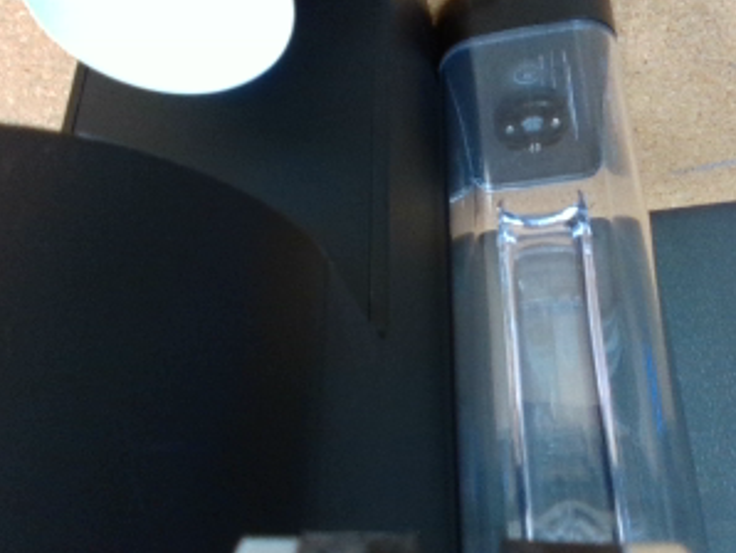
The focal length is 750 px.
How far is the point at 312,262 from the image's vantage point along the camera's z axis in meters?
0.15

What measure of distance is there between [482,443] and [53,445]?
0.17 m

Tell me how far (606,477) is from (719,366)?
286mm

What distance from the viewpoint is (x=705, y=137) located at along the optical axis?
426 mm

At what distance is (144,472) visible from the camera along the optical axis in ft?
0.34

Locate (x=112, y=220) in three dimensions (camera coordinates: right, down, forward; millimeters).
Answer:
(-39, -8, 116)

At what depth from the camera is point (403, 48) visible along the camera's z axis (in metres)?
0.27

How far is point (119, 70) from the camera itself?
0.759 feet

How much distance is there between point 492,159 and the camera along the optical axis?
0.31 meters

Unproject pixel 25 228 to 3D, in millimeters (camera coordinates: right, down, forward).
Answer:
(-49, -7, 110)

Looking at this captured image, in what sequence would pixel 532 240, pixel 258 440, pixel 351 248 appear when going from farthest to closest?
1. pixel 532 240
2. pixel 351 248
3. pixel 258 440

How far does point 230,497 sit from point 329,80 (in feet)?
0.53

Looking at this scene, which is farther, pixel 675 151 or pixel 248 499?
pixel 675 151

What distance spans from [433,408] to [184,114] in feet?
0.41

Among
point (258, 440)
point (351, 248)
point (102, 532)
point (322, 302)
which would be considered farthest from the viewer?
point (351, 248)

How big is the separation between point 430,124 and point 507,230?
0.250 feet

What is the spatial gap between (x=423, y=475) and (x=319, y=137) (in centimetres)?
10.5

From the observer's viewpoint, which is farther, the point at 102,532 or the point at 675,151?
the point at 675,151

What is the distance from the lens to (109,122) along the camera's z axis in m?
0.26

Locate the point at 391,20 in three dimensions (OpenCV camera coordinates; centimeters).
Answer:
(0.8, -8.6, 25.5)

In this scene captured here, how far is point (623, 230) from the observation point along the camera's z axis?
276 mm

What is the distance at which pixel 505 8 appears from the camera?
325 millimetres
